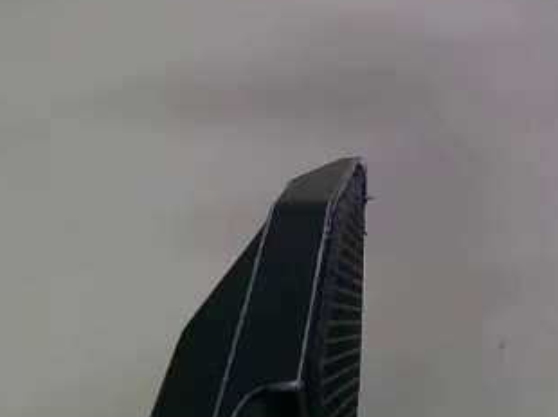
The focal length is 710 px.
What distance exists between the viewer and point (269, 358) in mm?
65

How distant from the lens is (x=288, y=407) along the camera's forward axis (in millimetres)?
63

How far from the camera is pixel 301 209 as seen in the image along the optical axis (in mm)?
79

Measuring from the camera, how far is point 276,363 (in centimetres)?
6.4

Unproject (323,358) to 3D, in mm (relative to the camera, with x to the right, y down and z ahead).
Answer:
(4, 14, 66)

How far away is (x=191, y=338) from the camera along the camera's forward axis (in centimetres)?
6.9

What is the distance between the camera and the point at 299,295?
2.72 inches

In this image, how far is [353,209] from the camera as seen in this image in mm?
90

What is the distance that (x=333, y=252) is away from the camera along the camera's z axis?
0.07 meters

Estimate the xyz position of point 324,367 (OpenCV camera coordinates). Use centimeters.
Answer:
(0.4, 1.5, 6.6)

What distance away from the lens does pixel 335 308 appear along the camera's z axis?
2.87 inches
